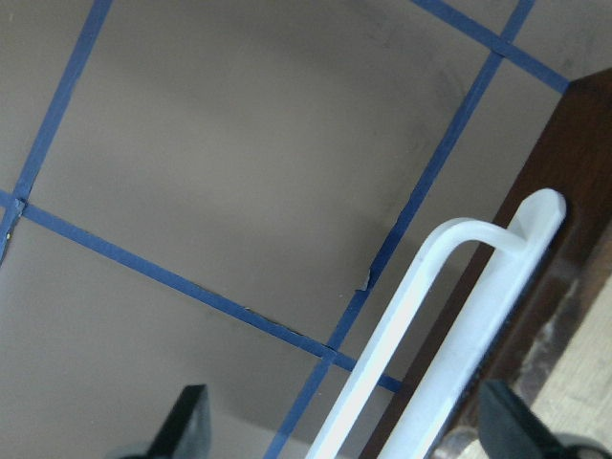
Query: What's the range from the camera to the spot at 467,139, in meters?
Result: 0.306 meters
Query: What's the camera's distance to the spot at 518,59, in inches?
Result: 11.7 inches
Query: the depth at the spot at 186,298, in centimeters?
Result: 31.4 centimeters
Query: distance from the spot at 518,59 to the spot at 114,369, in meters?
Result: 0.358 meters
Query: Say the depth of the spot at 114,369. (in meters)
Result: 0.321 meters
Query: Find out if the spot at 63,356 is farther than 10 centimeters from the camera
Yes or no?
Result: Yes
